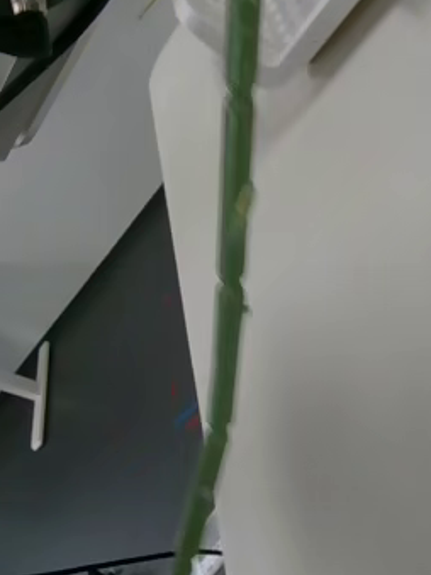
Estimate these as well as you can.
**camera to the surface at (x=289, y=331) distance pls
(Unit: centimeters) Roughly is fine. Number only.**
48

**camera to the surface at (x=299, y=377) distance pls
(Unit: centimeters) Roughly is fine. Number only.**
45

**camera to the surface at (x=0, y=214) distance pls
(Unit: centimeters) Roughly is fine. Number only.**
276

**camera to the surface at (x=7, y=267) distance pls
(Unit: centimeters) Roughly is fine. Number only.**
293

**camera to the surface at (x=17, y=50) distance pls
(Unit: centimeters) Roughly is fine. Number only.**
21

**camera to the surface at (x=36, y=367) distance pls
(Unit: centimeters) Roughly is fine. Number only.**
321

**How far does the surface at (x=87, y=292) lie from the point of view of this shot (centimeters)? Roughly is fine. Number only.**
306

